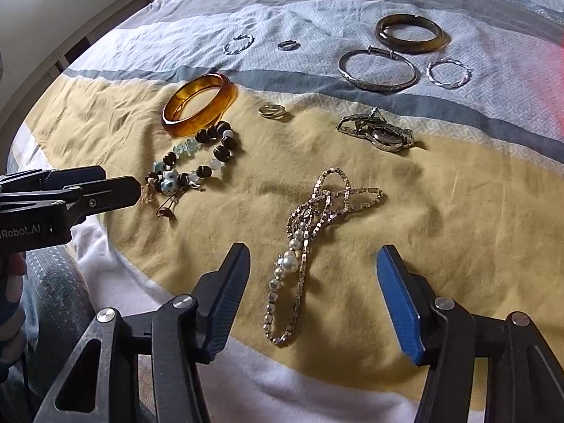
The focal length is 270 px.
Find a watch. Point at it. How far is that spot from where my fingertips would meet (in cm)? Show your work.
Where the fingertips would meet: pixel (315, 255), depth ≈ 12.9 cm
Watch: pixel (376, 133), depth ≈ 17.5 cm
Forward = object depth - fingertip depth = 17.5 - 12.9 = 4.6 cm
Right of the fingertips ≈ 4.0 cm
Down from the fingertips ≈ -6.7 cm
Distance = √(forward² + right² + down²) = √(4.6² + 4.0² + (-6.7)²) = 9.1 cm
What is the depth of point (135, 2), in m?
1.05
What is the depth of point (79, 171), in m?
0.16
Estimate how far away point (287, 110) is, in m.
0.20
